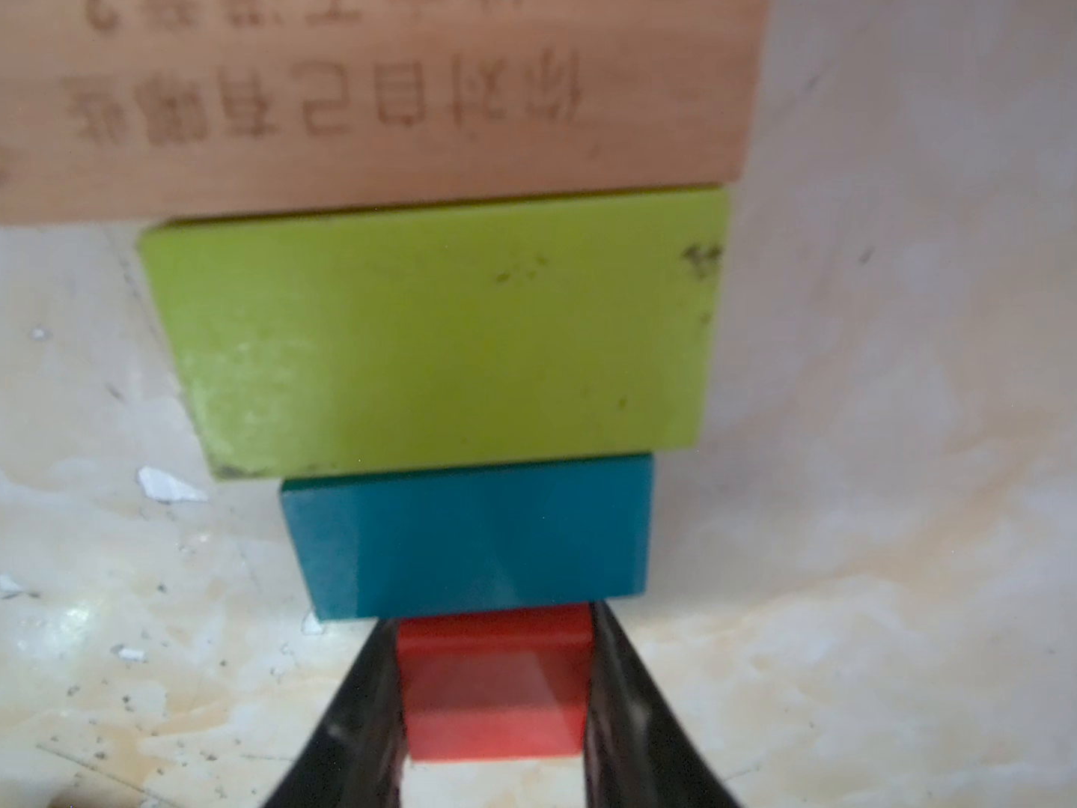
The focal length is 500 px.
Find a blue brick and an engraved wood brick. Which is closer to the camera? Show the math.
Blue brick: pixel (415, 544), depth ≈ 6.9 cm
Engraved wood brick: pixel (166, 64), depth ≈ 4.4 cm
Comparison: 4.4 < 6.9
Closer: engraved wood brick
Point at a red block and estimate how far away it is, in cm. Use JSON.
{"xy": [495, 669], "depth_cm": 8.1}
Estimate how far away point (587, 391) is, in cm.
5.9
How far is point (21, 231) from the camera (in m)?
0.064
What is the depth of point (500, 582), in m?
0.073
